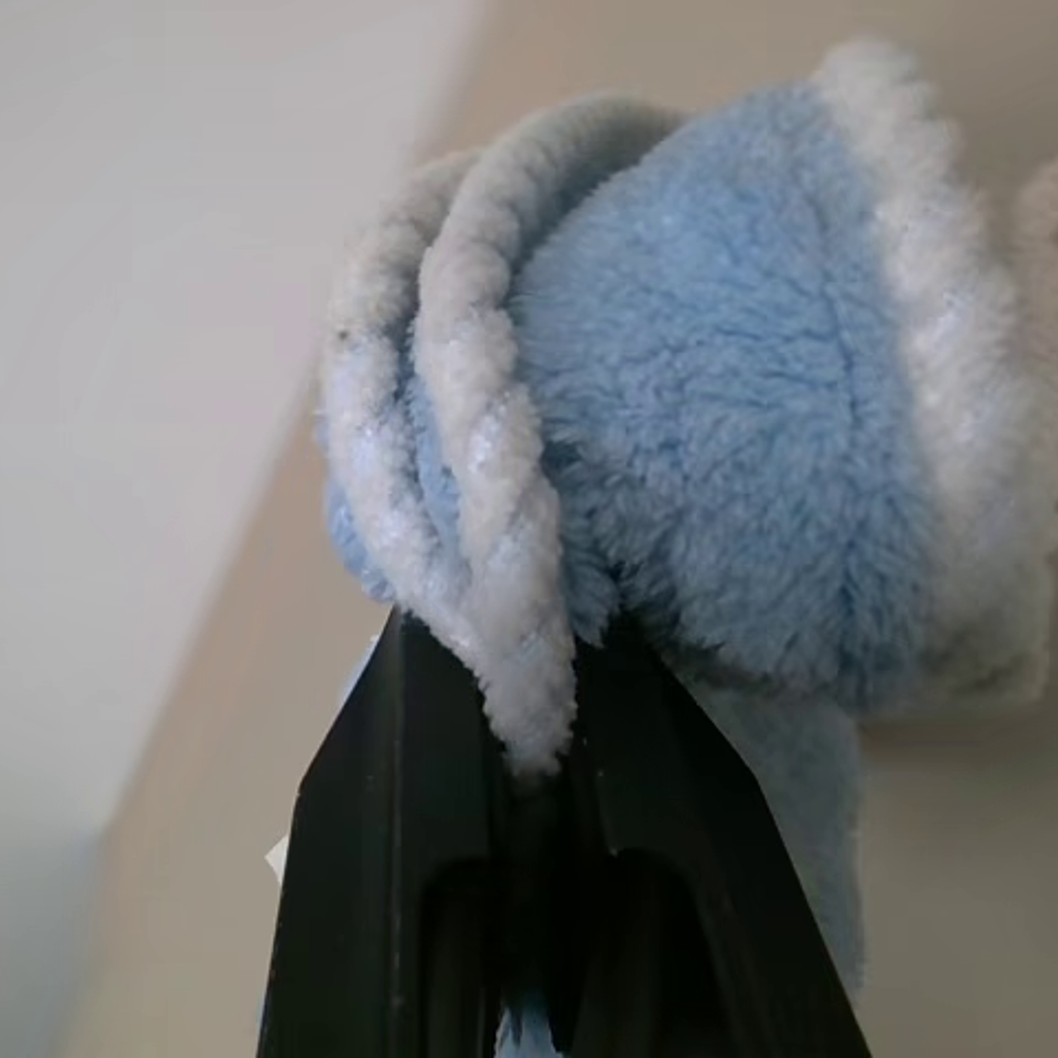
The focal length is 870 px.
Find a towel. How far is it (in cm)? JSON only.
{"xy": [748, 422], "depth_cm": 6.8}
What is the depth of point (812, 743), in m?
0.07
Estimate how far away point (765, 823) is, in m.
0.06
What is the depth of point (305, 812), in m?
0.06
